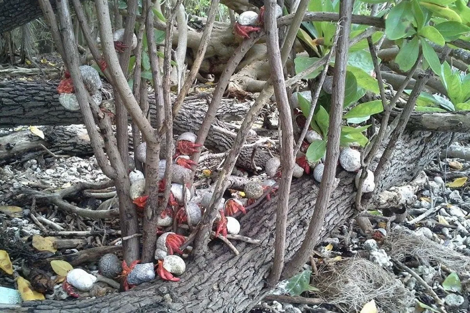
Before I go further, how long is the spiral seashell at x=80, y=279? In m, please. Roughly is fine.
Estimated 0.06 meters.
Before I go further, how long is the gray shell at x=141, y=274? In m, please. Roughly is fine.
Estimated 0.06 meters.
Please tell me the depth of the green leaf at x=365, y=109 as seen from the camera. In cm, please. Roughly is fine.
Looks like 131 centimeters.
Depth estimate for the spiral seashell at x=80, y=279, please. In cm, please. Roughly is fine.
The depth is 119 centimeters.
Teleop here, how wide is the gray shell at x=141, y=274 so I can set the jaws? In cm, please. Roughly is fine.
Roughly 4 centimeters.
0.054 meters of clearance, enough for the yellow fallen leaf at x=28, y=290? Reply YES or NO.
YES
